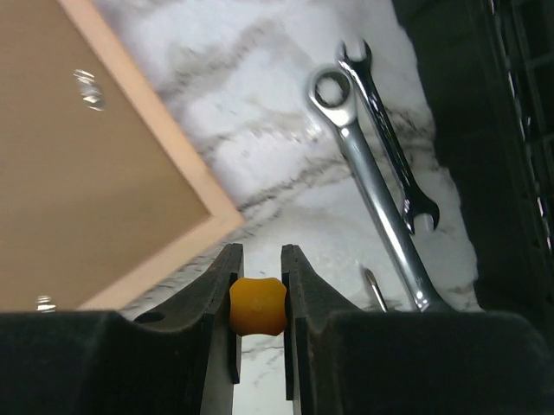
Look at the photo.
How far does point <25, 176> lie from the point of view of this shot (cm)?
20.6 centimetres
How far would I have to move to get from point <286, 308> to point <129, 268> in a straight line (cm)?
16.5 centimetres
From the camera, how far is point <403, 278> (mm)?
260 millimetres
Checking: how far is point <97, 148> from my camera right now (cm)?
21.2 centimetres
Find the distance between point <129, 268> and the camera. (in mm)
226 millimetres
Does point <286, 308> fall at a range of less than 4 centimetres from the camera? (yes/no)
no
